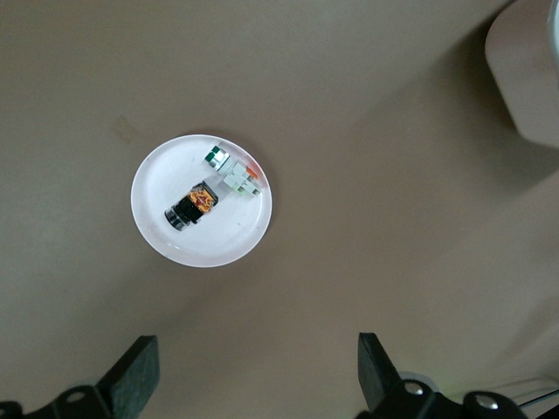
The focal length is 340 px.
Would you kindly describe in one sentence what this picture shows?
Two small multicoloured objects, one mostly black and orange and the other mostly white and green, rest on a white plate on a beige surface, with dark gripper fingers at the bottom and part of a pale rounded object at the top right.
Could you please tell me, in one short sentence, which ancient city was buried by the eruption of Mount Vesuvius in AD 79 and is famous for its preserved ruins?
The city was Pompeii.
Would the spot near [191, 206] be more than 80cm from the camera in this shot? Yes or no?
No
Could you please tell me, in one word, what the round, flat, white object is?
Plate
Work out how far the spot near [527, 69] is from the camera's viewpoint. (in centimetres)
37.4
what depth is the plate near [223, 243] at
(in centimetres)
49.3
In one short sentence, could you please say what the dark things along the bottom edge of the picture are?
They are the fingers of the gripper.
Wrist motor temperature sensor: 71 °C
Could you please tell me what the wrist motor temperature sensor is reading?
It reads 71 °C.
